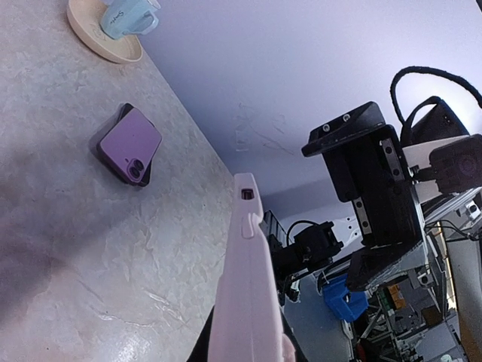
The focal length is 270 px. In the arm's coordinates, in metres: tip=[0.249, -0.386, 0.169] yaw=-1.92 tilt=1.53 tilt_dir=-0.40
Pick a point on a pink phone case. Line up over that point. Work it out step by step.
Pink phone case: pixel (129, 146)
Spot straight below the gripper: (74, 359)
Offset right in the image ≈ -0.062 m (as if seen from straight overhead; perspective puts the point's pixel right of the landing spot)
Offset up in the image ≈ 0.249 m
Image right, in the arm's axes = (cos(yaw), sin(yaw)) = (cos(-1.92), sin(-1.92)) = (-0.342, -0.940)
Image up, in the arm's axes = (-sin(yaw), cos(yaw)) = (0.940, -0.342)
Move = offset right × image right + offset up × image up = -0.062 × (-0.342, -0.940) + 0.249 × (0.940, -0.342) = (0.255, -0.027) m
New position = tip + move = (0.249, -0.386) + (0.255, -0.027) = (0.504, -0.413) m
Distance to move = √(0.255² + (-0.027)²) = 0.256 m
Lined up already (within 0.02 m)? 0.256 ≥ 0.02, so no
